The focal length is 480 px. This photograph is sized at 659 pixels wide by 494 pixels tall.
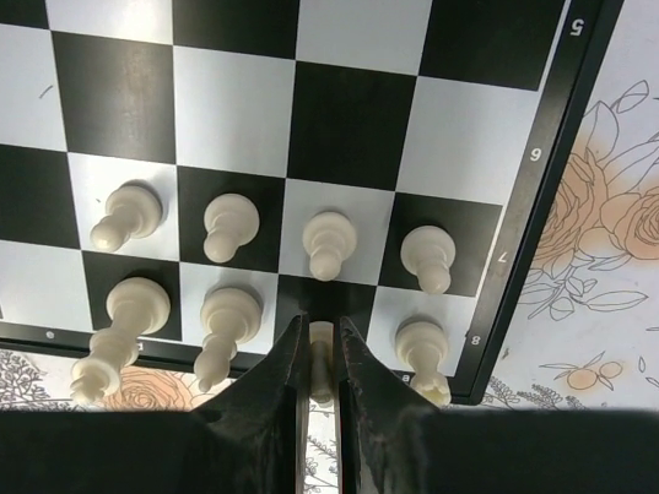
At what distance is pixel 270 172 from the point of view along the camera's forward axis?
13.8 centimetres

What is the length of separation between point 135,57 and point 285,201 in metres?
0.054

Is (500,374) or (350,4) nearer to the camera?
(350,4)

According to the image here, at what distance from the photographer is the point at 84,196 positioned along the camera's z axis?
0.143 m

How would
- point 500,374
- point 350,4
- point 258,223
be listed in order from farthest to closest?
1. point 500,374
2. point 258,223
3. point 350,4

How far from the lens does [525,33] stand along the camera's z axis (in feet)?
0.395

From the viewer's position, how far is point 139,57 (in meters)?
0.126

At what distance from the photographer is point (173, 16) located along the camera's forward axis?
12.1cm

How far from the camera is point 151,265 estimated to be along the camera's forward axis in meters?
0.152

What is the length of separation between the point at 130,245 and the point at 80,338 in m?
0.045

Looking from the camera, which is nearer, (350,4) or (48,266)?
(350,4)

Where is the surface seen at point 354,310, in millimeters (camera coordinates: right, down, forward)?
(8, 21, 158)

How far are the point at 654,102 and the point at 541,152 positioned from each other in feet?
0.135

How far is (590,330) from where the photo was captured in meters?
0.177

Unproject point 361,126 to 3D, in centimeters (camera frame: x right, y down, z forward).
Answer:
(0.9, -3.2, 13.2)

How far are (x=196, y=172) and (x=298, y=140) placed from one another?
0.031 m

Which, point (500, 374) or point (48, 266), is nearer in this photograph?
point (48, 266)

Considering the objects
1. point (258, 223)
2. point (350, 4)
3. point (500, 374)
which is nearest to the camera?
point (350, 4)

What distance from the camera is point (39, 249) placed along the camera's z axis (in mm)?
151

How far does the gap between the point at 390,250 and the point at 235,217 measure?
0.048 m

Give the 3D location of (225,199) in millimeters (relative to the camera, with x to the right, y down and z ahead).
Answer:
(-30, -14, 138)

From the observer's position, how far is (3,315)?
16.4cm
